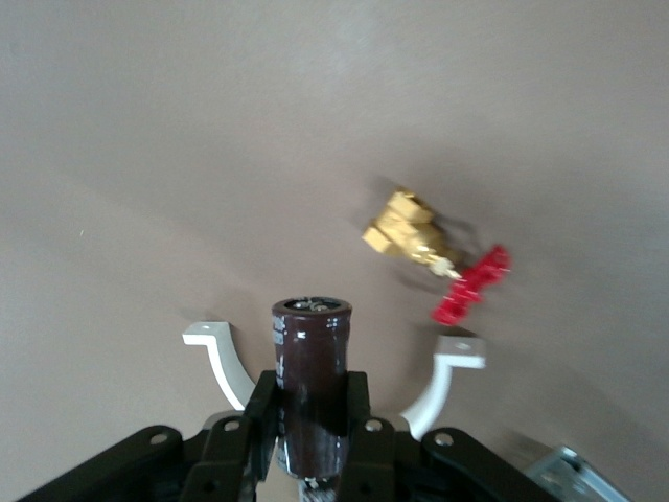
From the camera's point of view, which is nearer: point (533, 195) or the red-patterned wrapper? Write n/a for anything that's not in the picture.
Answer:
n/a
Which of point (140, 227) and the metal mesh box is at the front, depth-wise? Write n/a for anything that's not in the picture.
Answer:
n/a
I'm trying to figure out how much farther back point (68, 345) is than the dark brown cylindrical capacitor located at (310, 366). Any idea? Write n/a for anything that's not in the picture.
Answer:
8.2in
